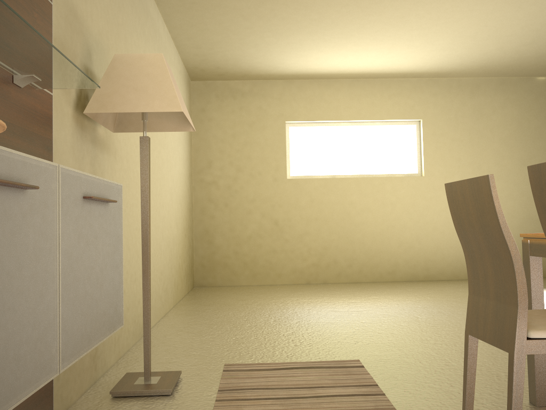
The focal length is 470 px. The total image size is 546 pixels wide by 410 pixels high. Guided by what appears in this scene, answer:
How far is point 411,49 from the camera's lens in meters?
5.85

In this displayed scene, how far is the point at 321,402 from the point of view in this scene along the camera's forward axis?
226 cm

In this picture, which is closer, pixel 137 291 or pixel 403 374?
pixel 403 374

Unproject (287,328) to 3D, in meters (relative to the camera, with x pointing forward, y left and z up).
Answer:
(3.95, -0.12, -1.03)

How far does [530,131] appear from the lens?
7.05 m

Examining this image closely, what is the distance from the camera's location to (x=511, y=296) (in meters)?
1.68

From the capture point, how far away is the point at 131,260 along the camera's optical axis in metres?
3.46

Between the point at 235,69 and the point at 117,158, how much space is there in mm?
3684

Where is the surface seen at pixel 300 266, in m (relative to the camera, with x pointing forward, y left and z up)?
(6.84, -0.41, -0.89)

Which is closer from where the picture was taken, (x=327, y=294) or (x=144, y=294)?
(x=144, y=294)

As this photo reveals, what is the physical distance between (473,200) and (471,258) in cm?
29

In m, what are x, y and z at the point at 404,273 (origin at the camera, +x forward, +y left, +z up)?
(6.89, -1.92, -0.99)

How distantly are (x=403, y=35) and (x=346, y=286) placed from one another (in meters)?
3.29

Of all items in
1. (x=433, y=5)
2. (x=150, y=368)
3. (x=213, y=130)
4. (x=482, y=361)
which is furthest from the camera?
(x=213, y=130)

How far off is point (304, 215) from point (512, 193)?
122 inches

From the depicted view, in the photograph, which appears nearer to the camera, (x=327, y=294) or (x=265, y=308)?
(x=265, y=308)

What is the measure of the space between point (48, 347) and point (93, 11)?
2.18 metres

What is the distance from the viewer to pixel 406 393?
2.38 metres

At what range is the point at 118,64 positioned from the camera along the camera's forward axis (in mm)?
2484

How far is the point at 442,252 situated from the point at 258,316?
11.8ft

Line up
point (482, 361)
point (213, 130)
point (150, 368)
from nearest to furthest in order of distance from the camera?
point (150, 368) → point (482, 361) → point (213, 130)

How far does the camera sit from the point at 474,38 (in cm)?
554

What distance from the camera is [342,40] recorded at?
217 inches
